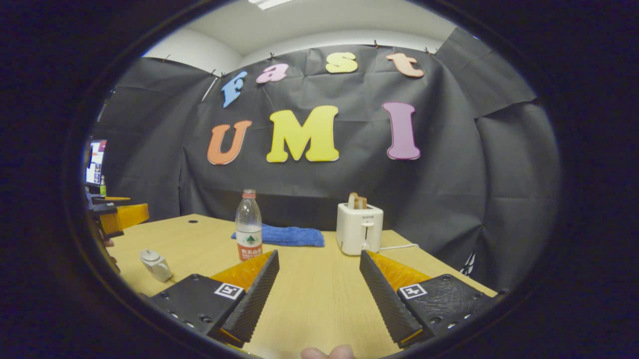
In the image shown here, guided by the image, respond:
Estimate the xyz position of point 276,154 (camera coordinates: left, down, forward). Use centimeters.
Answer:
(21.4, -16.0, 74.0)

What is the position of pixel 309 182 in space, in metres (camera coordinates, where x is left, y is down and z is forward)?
(0.049, -0.003, 0.693)

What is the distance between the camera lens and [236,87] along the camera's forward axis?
91.7cm

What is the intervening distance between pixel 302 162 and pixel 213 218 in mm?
644

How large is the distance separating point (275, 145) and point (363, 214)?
1.851 feet

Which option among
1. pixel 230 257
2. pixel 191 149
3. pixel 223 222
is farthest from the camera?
pixel 191 149

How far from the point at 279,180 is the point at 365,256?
645 millimetres

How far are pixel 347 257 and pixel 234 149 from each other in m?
0.831

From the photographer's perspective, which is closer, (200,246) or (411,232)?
(200,246)

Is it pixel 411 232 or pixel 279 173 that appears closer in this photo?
pixel 411 232

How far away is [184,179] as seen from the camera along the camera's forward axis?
2.946 feet

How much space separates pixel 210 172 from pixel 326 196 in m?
0.733

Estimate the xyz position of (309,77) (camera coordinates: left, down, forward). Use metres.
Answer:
(0.070, -0.744, 0.783)

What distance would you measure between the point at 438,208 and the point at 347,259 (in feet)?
1.516

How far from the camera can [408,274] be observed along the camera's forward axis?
0.277 ft

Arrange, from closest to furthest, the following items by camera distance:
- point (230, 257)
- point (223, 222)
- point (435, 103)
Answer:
1. point (230, 257)
2. point (435, 103)
3. point (223, 222)

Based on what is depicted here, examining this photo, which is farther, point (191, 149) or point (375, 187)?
point (191, 149)

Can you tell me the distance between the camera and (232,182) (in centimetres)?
77.5

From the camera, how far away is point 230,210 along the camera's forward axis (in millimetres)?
780

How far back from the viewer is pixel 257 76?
889mm

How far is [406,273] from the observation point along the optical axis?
8.7 centimetres

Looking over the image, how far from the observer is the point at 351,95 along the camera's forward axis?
697mm

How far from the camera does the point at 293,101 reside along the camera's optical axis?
763 millimetres
